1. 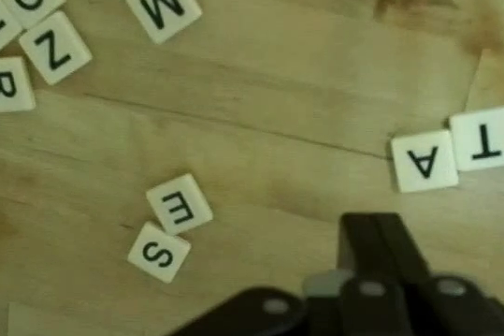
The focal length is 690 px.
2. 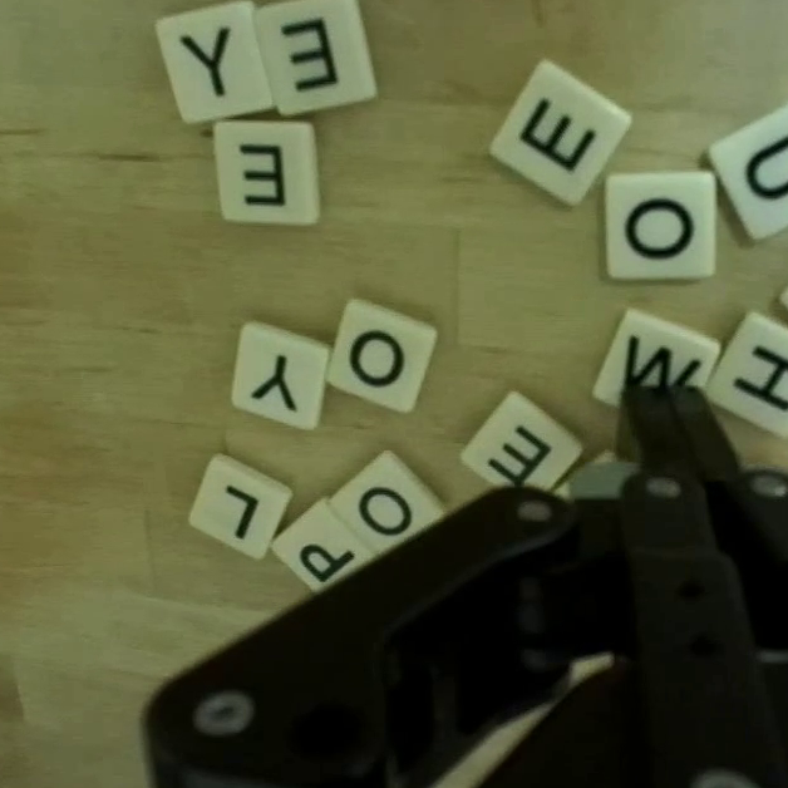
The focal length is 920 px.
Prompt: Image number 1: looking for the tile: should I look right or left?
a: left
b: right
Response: b

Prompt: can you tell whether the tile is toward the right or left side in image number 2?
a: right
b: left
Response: a

